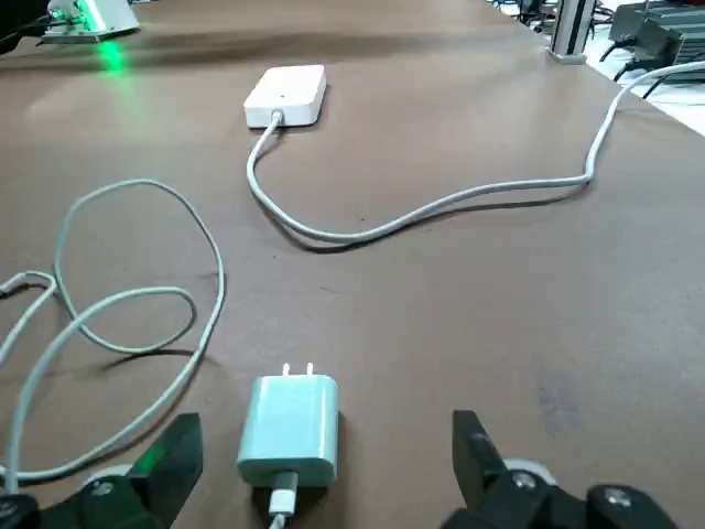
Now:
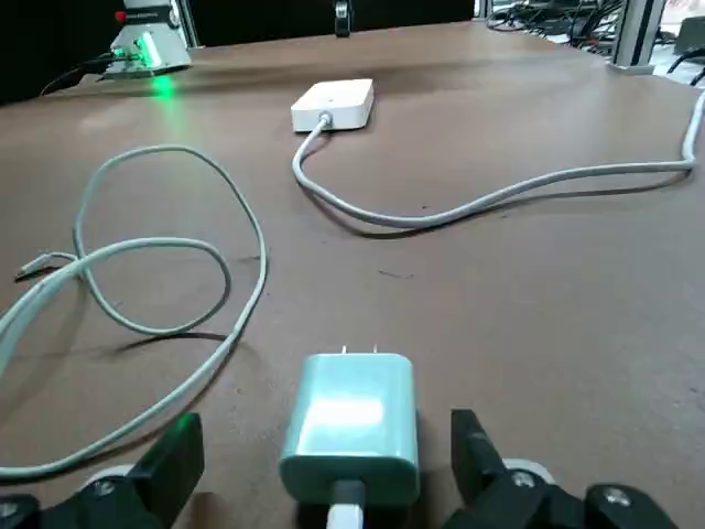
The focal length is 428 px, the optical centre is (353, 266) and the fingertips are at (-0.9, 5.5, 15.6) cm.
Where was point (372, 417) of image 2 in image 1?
[302, 428]
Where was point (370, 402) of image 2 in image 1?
[301, 416]
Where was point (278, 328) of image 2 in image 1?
[236, 342]
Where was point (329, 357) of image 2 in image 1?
[272, 379]
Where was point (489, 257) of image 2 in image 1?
[412, 272]
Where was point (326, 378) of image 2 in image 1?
[269, 397]
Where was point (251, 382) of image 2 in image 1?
[216, 392]
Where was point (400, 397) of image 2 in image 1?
[324, 411]
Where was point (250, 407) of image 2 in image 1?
[216, 412]
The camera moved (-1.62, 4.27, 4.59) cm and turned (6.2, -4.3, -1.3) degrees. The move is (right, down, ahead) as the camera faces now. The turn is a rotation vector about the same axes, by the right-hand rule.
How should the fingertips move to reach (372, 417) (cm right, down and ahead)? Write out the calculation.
Match in image 1: (302, 428)
Lens distortion: small
Corrected for the turn = (302, 428) rotated by (-6.2, 4.3, 1.3) degrees = (328, 481)
Disparity in y = 481 - 417 = 64 px
Pixels from centre = 481 - 266 = 215 px
Depth = (focal length * move down - pixels from centre * move ahead) / disparity = (428 * 4.27 - 215 * 4.59) / 64 = (1827.56 - 986.85) / 64 = 840.71 / 64 = 13.1 cm
Right of the camera = (x - centre x) * depth / focal length = (372 - 353) * 13.1 / 428 = 0.6 cm
Down from the camera = (y - centre y) * depth / focal length = (417 - 266) * 13.1 / 428 = 4.6 cm
Offset = (right, down, depth) - fingertips = (0.6, 4.6, 13.1) - (-0.9, 5.5, 15.6) = (1.5, -0.9, -2.5) cm
Is that point where the fingertips would close? maybe
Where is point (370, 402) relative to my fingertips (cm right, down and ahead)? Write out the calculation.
Match in image 1: (301, 416)
Lens distortion: small
Corrected for the turn = (301, 416) rotated by (-6.2, 4.3, 1.3) degrees = (328, 468)
Disparity in y = 468 - 402 = 66 px
Pixels from centre = 468 - 266 = 202 px
Depth = (focal length * move down - pixels from centre * move ahead) / disparity = (428 * 4.27 - 202 * 4.59) / 66 = (1827.56 - 927.18) / 66 = 900.38 / 66 = 13.6 cm
Right of the camera = (x - centre x) * depth / focal length = (370 - 353) * 13.6 / 428 = 0.5 cm
Down from the camera = (y - centre y) * depth / focal length = (402 - 266) * 13.6 / 428 = 4.3 cm
Offset = (right, down, depth) - fingertips = (0.5, 4.3, 13.6) - (-0.9, 5.5, 15.6) = (1.4, -1.2, -2.0) cm
Is that point where the fingertips would close? maybe
